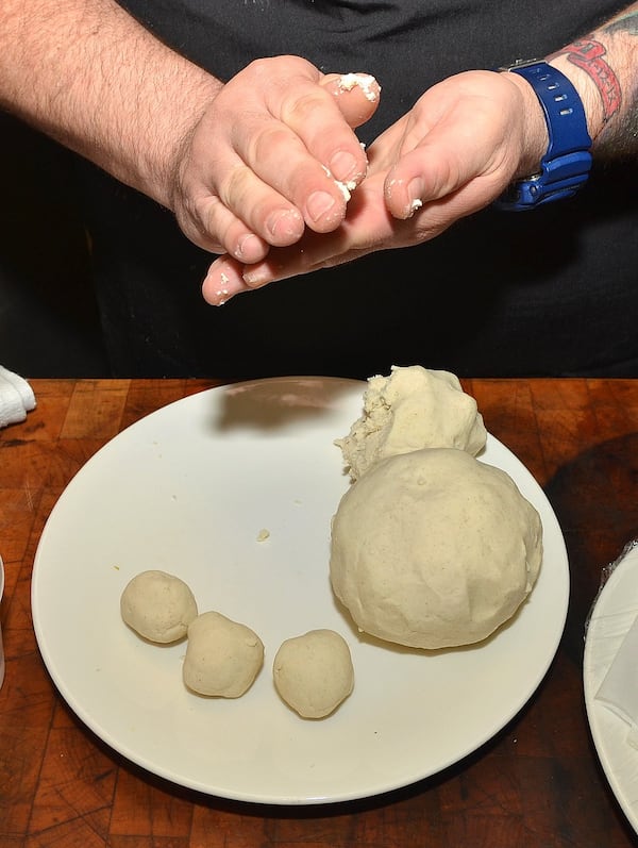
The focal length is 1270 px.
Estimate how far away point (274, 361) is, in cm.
81.6
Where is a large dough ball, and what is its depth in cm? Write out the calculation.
Pixel: (434, 548)
Edge pixels: (330, 567), (540, 529)
Span in pixels = sqrt((540 - 330)**2 + (567 - 529)**2) = 213 px
Actual span ~ 9.7 cm
Depth = focal length * actual span / span in pixels = 1270 * 9.7 / 213 = 57.8 cm
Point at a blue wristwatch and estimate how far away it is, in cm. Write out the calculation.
Pixel: (560, 136)
Edge pixels: (548, 202), (555, 68)
Span in pixels = sqrt((555 - 548)**2 + (202 - 68)**2) = 134 px
Actual span ~ 7.0 cm
Depth = focal length * actual span / span in pixels = 1270 * 7.0 / 134 = 66.3 cm
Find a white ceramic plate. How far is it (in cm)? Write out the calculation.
Pixel: (266, 586)
Edge pixels: (62, 497), (500, 727)
Span in pixels = sqrt((500 - 62)**2 + (727 - 497)**2) = 495 px
Actual span ~ 23.2 cm
Depth = focal length * actual span / span in pixels = 1270 * 23.2 / 495 = 59.5 cm
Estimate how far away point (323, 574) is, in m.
0.62
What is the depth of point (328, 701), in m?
0.55
